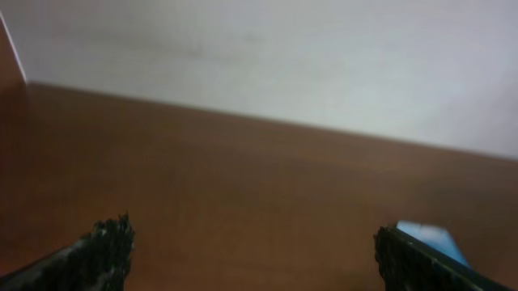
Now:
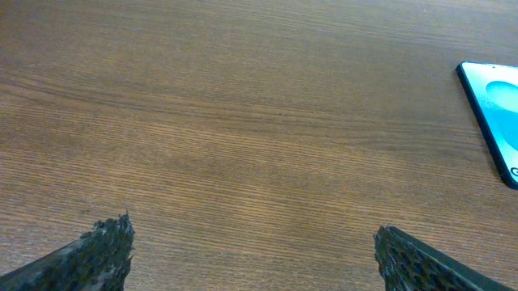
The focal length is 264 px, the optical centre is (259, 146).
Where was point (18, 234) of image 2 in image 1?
out of view
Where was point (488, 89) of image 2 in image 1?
hidden
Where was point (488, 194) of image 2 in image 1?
out of view
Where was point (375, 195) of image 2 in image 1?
out of view
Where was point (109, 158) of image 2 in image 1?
out of view
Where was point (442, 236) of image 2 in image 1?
out of view
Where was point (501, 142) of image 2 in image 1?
out of view
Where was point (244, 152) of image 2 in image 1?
out of view
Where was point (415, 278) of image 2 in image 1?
on the gripper
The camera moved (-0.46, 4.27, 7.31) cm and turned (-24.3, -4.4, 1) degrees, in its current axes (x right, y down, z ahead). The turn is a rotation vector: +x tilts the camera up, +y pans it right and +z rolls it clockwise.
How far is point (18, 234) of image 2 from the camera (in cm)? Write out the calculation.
Same point in image 1: out of view, so can't triangulate
Estimated depth ≈ 17.2 cm
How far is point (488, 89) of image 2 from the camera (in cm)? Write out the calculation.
Same point in image 1: hidden, so can't triangulate
Estimated depth ≈ 27.6 cm
